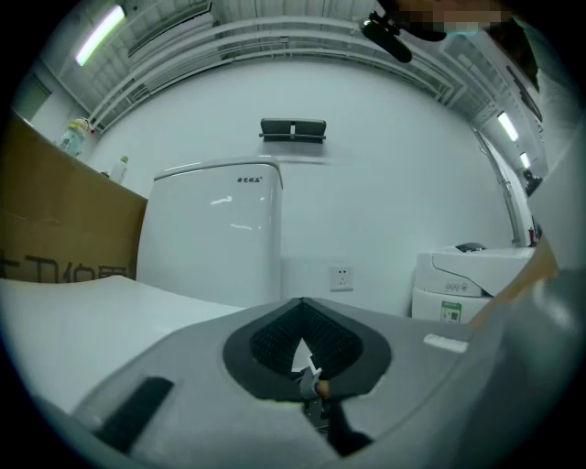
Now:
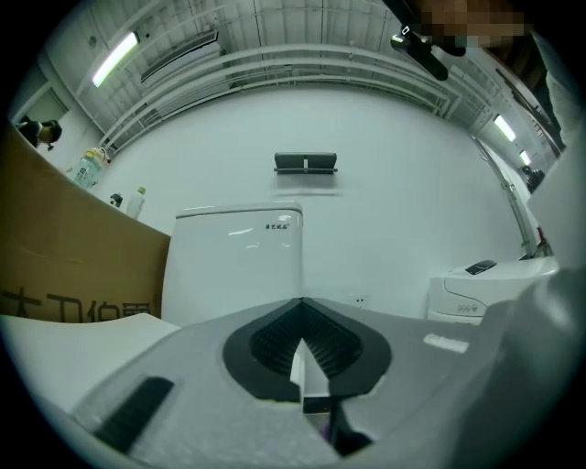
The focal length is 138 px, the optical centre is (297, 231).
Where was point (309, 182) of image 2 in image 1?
[296, 150]
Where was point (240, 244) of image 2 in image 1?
[212, 199]
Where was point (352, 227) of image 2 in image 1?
[338, 197]
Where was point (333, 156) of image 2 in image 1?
[323, 123]
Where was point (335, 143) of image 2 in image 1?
[328, 113]
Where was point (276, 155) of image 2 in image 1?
[263, 120]
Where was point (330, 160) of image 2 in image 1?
[320, 128]
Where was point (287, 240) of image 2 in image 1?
[260, 194]
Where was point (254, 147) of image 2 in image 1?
[242, 115]
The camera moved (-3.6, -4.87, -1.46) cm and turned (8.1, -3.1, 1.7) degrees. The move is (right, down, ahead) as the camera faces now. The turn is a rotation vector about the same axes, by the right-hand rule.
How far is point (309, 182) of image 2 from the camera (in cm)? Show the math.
In image 1: (296, 150)
Lens distortion: too large to triangulate
Depth by eye: about 63.3 cm
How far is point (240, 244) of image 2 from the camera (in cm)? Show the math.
In image 1: (212, 199)
Lens distortion: too large to triangulate
Depth by eye: about 27.6 cm
